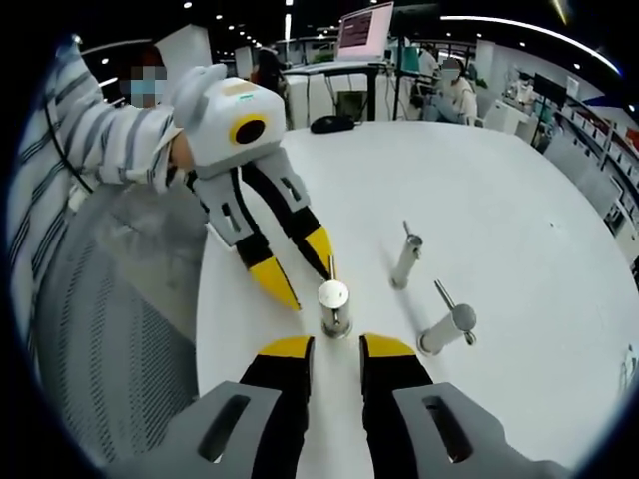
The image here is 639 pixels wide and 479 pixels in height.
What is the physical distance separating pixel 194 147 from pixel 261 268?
100mm

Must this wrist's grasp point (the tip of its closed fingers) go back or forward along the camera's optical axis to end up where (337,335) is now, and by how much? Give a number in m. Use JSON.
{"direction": "forward", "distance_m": 0.042}

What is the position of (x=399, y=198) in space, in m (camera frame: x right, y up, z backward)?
(0.099, 0.065, -0.285)

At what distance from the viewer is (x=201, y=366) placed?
14.7cm

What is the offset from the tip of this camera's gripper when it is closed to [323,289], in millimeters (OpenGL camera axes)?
(-8, 33, -6)

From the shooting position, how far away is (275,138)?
0.481 feet

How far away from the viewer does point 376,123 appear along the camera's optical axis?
0.510 meters

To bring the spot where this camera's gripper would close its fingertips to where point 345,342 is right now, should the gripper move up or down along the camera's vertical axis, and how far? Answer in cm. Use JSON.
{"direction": "down", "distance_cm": 2.2}

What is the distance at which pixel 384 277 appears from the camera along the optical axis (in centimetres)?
20.4

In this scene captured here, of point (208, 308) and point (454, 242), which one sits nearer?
point (208, 308)

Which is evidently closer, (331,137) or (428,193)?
(428,193)

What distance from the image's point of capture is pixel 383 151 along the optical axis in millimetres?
386

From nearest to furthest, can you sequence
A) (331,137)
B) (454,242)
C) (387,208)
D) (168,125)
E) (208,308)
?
(168,125)
(208,308)
(454,242)
(387,208)
(331,137)

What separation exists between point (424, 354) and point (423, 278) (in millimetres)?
78

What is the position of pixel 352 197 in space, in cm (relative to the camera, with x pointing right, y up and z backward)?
(3.1, 6.5, -29.0)

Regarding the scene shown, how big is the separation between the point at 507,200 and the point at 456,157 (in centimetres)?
15.5

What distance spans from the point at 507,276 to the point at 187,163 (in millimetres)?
369

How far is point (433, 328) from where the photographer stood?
0.139m

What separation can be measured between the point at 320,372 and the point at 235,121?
0.631 ft

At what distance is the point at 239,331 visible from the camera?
173 millimetres

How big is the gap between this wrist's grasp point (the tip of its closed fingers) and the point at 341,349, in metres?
0.045

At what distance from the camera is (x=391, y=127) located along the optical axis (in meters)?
0.489

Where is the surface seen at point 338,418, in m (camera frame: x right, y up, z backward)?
(0.007, -0.135, -0.122)

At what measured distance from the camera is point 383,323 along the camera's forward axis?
17.4 centimetres

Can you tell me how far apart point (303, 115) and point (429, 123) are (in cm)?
171.8

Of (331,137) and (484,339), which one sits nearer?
(484,339)

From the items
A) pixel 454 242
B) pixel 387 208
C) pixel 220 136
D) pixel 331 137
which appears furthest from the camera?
pixel 331 137
